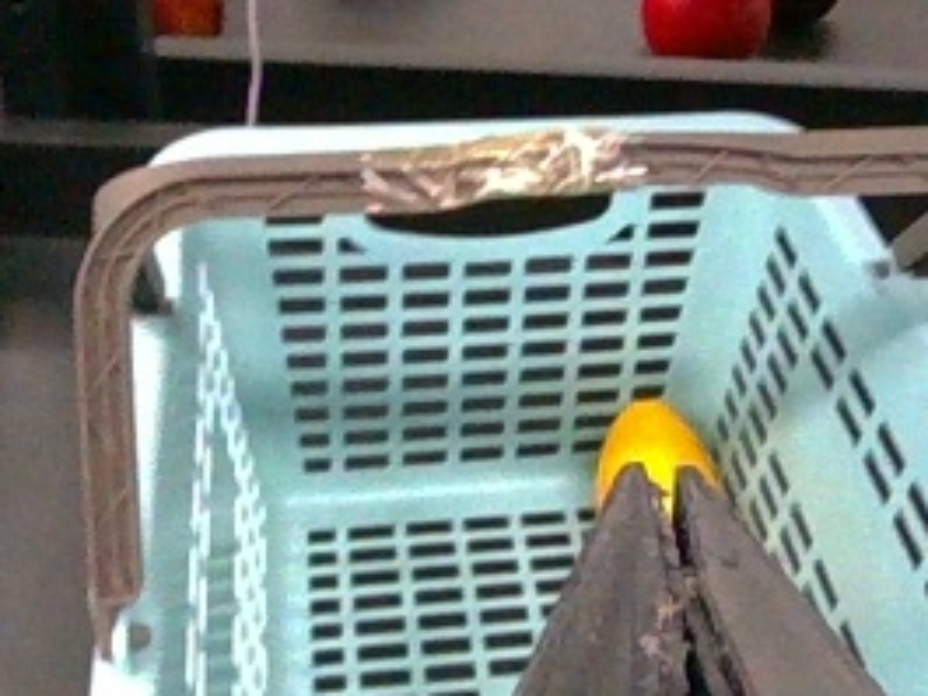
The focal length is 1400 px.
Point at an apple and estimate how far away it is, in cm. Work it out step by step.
Position in the image: (709, 5)
Edges: (642, 0), (772, 0)
Apparent size = 772 − 642 = 130 px
Actual size ≈ 9.6 cm
Distance = focal length × actual size / apparent size = 1400 × 9.6 / 130 = 103.4 cm
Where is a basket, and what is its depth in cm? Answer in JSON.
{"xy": [351, 407], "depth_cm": 66.8}
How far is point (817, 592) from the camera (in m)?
0.566
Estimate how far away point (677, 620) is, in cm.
8.3
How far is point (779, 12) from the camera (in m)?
1.111
